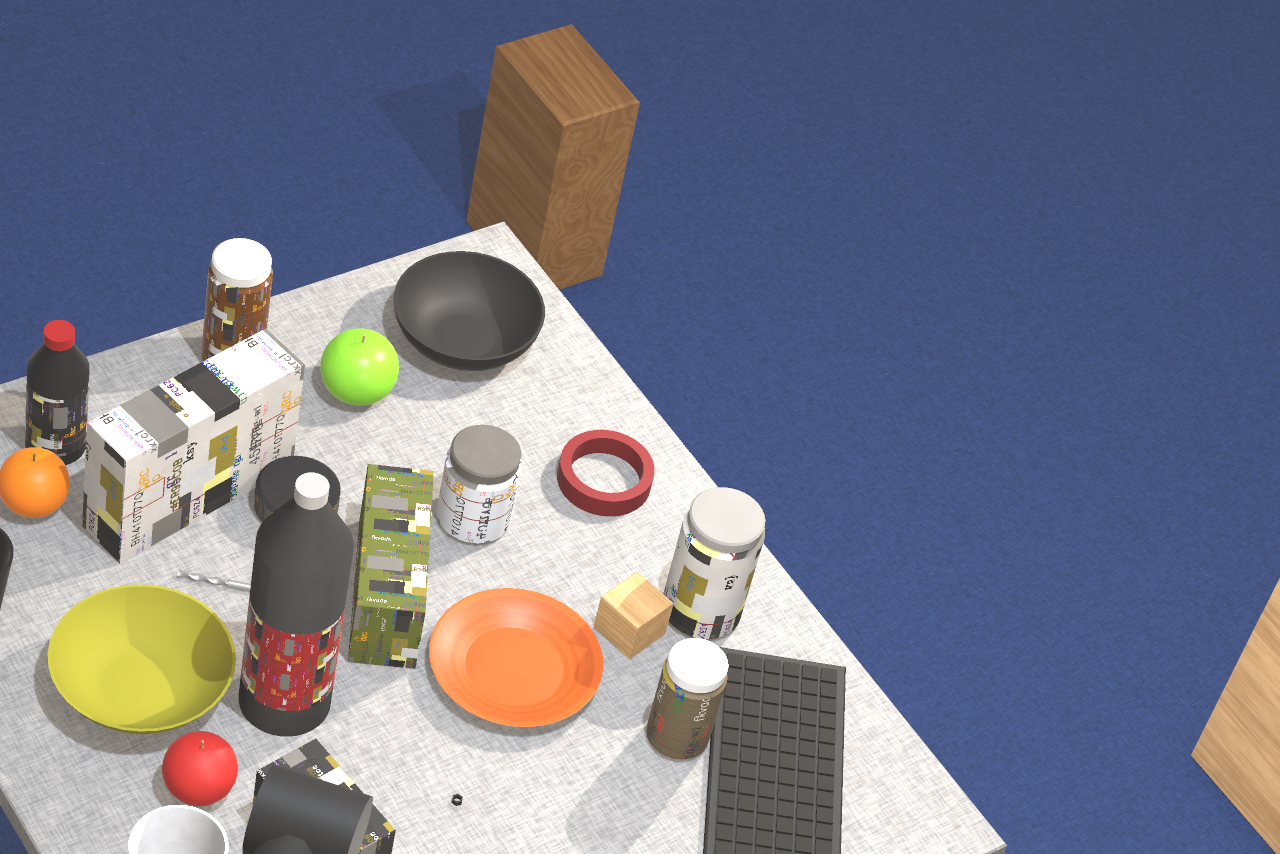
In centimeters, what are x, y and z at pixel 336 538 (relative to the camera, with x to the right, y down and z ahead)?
(-27.0, 9.9, 267.5)

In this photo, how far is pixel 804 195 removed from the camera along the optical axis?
188.30 inches

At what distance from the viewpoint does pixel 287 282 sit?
4.46 metres

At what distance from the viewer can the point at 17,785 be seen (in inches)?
108.35

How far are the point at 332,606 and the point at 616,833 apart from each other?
355 mm

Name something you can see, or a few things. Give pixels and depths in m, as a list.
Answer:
- jar [714, 562]: 2.912 m

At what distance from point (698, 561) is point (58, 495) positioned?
0.63 metres

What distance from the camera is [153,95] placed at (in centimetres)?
469.0

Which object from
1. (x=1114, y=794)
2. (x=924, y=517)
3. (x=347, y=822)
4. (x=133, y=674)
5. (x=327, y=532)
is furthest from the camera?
(x=924, y=517)

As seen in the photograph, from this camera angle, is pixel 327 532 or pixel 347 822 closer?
pixel 347 822

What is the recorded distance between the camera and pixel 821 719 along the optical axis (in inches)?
115.65

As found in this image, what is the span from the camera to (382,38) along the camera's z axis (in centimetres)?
487.2

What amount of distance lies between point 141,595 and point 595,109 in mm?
1597

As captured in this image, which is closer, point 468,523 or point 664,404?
point 468,523

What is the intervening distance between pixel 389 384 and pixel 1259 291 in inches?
83.28

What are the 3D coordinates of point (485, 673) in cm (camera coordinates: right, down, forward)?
(-15.0, 24.0, 292.4)

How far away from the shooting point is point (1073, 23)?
5200 mm

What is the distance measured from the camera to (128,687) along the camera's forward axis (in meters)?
2.84
